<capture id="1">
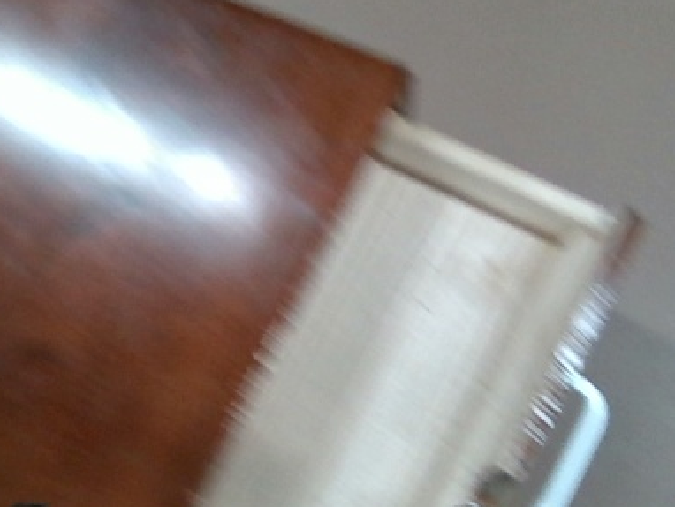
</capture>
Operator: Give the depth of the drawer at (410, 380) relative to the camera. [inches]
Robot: ~15.8 in
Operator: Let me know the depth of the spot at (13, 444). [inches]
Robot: ~12.6 in
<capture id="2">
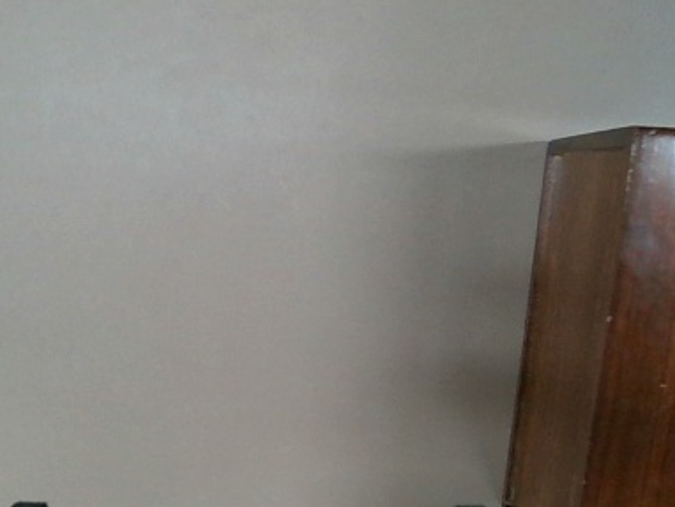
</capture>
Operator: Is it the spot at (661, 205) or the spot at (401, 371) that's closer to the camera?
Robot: the spot at (661, 205)
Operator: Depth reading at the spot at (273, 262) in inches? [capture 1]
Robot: ~12.8 in
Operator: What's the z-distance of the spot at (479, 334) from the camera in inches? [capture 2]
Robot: ~25.2 in
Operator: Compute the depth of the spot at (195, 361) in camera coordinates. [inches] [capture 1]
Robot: ~12.6 in
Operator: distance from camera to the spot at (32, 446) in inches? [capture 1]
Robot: ~12.6 in
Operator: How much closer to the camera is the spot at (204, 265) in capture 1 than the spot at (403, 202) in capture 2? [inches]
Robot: 11.9 in
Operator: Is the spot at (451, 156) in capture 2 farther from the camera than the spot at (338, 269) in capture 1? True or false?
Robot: true
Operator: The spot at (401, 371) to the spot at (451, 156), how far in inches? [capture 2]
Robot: ~8.0 in
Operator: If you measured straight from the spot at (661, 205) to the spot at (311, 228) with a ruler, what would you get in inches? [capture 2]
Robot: ~12.3 in
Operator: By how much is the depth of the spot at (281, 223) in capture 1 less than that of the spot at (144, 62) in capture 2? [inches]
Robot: 12.0 in
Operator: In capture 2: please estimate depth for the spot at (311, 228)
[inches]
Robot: ~25.1 in
